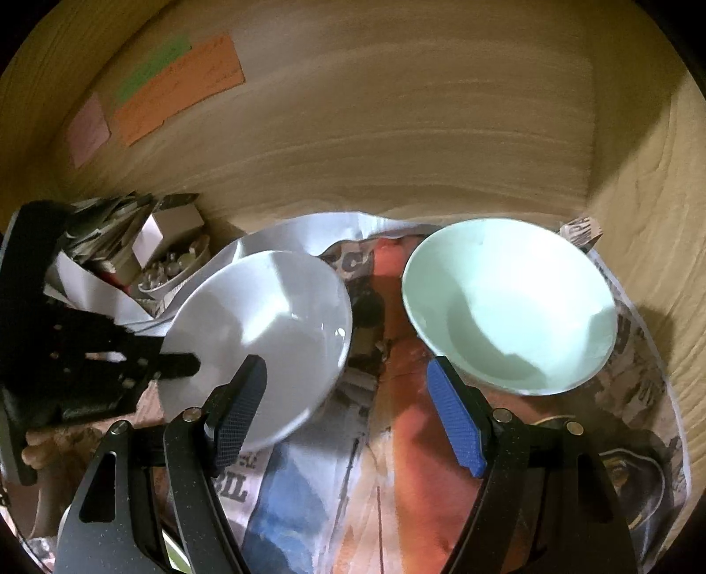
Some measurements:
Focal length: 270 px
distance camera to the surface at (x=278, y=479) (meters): 0.13
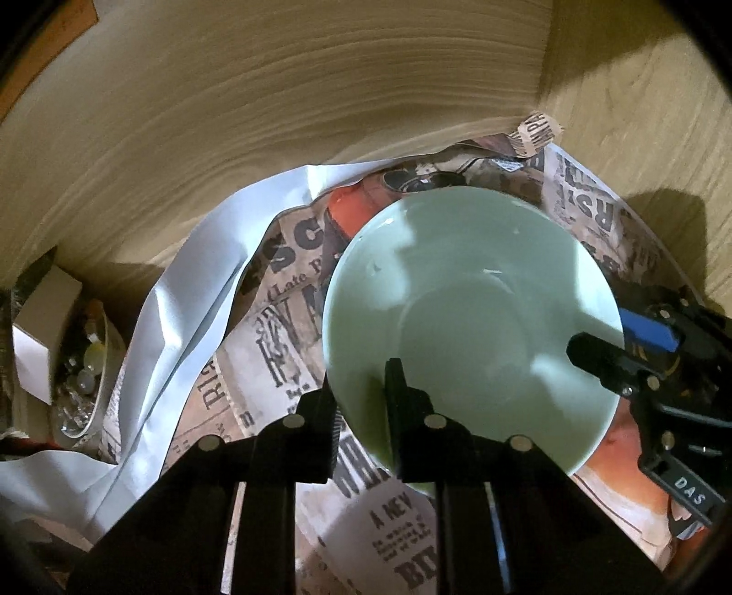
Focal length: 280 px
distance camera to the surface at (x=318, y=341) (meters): 0.16
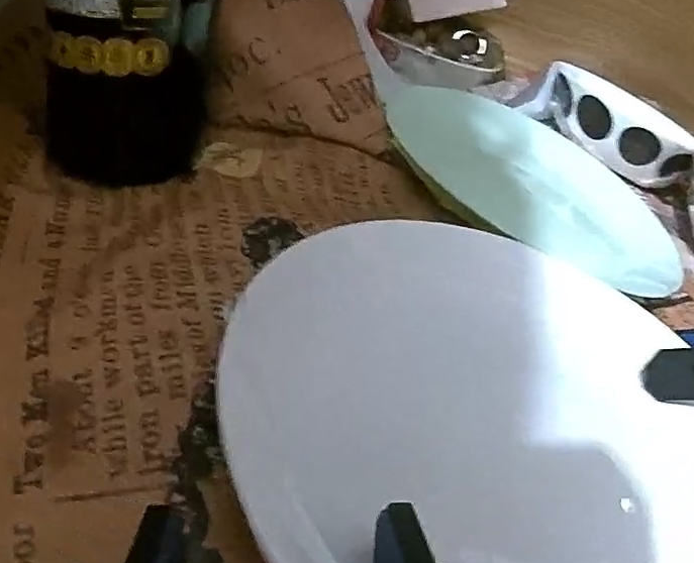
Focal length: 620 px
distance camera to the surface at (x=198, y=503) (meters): 0.13
